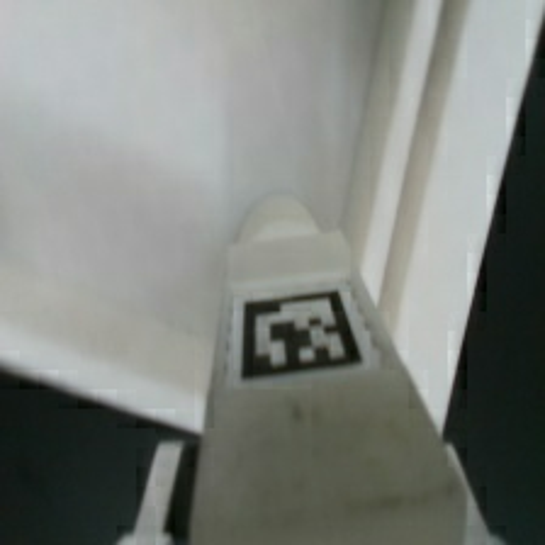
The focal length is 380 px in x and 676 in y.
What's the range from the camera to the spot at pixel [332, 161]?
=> That's 13.2 cm.
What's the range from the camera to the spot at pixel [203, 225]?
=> That's 13.2 cm.
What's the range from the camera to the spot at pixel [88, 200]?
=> That's 12.9 cm.
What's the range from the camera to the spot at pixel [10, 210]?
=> That's 12.7 cm.
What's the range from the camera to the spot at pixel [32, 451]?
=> That's 14.3 cm.
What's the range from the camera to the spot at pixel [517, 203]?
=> That's 13.9 cm.
